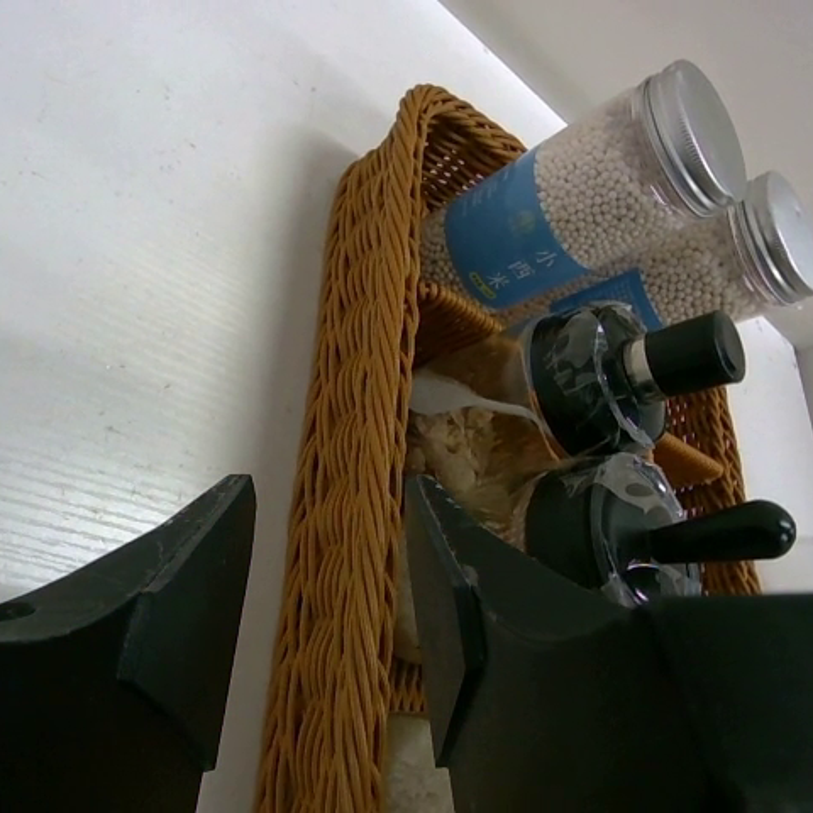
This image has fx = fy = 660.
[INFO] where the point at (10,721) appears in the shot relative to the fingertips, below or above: below
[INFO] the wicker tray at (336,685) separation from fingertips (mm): 87
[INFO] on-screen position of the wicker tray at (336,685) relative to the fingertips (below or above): below
